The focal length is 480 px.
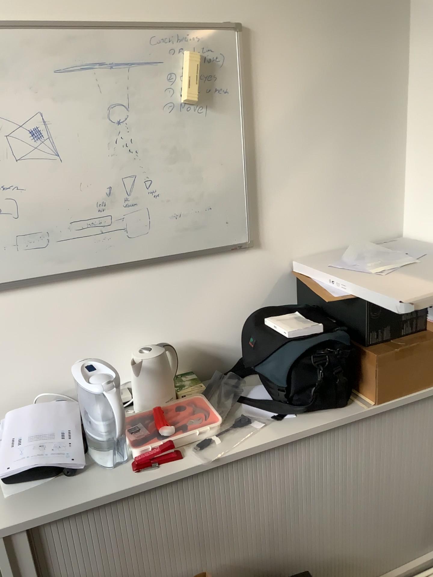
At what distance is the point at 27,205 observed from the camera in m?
1.36

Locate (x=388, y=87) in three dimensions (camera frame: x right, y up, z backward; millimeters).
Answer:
(634, 715, -1764)

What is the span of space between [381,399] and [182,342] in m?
0.68

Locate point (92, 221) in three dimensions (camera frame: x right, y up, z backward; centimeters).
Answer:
(-37, 18, -144)

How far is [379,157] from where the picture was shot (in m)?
1.83

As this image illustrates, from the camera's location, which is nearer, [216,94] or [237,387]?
[216,94]

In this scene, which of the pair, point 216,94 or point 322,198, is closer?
point 216,94

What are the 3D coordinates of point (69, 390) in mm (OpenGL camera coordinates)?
(-469, -348, -1545)

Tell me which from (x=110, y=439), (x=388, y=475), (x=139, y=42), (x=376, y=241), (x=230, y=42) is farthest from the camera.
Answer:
(x=376, y=241)

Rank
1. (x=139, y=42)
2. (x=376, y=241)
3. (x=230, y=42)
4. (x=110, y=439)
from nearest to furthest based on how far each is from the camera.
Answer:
(x=110, y=439) → (x=139, y=42) → (x=230, y=42) → (x=376, y=241)

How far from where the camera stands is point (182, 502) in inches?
52.2

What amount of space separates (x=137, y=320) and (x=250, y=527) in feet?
2.39

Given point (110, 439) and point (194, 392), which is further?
point (194, 392)

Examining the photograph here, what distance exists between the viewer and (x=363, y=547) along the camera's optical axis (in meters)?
1.67

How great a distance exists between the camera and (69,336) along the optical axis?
1.51 metres

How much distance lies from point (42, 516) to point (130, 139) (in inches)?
40.9

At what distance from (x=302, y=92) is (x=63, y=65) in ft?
2.57

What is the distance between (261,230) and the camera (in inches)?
66.5

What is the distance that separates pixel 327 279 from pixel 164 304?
1.79 ft

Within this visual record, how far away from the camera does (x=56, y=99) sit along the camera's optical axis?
133 centimetres

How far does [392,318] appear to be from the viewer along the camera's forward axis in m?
1.52

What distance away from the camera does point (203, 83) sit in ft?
4.83

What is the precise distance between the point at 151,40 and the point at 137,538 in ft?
4.58
